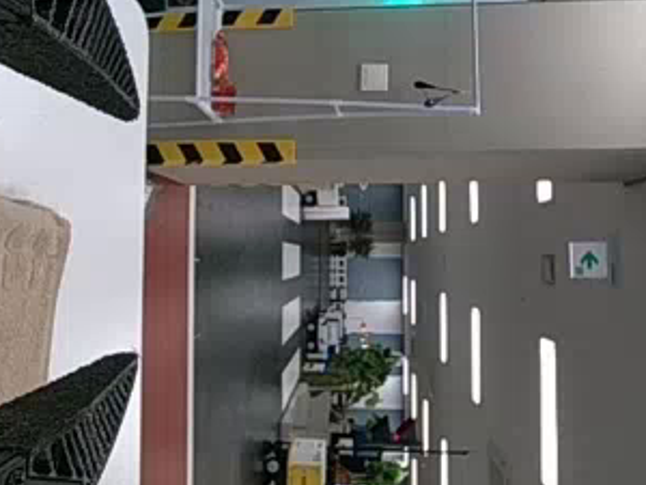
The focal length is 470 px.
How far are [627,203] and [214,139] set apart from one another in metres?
2.423

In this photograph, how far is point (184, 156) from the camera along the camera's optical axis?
2.193m

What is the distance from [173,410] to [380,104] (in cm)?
220.0

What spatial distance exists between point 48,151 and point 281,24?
196.3 cm

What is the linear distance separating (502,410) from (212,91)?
4.834m

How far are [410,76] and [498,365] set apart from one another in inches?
166.01

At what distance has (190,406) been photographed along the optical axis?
3.102 metres

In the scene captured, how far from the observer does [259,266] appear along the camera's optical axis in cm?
530.3

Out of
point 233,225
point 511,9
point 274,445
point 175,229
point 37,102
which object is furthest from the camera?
point 274,445

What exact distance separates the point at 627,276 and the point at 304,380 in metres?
6.725

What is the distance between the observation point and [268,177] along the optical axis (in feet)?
8.672

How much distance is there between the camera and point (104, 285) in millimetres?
522

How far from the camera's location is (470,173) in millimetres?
2557

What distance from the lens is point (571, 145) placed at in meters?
2.013

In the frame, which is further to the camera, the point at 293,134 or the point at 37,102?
the point at 293,134

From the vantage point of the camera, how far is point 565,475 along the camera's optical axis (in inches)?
142.72

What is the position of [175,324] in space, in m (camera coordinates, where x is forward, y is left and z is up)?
(2.866, 0.905, -0.501)

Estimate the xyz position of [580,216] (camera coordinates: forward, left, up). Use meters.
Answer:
(3.363, -1.866, 0.189)

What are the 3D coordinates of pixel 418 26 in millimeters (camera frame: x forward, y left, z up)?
(2106, -437, 985)

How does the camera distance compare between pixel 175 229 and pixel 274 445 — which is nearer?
pixel 175 229

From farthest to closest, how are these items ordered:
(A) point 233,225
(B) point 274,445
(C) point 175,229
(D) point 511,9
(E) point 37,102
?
(B) point 274,445 → (A) point 233,225 → (C) point 175,229 → (D) point 511,9 → (E) point 37,102

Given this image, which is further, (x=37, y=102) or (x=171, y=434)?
(x=171, y=434)

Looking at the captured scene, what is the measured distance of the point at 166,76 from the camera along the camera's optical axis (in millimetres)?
2171
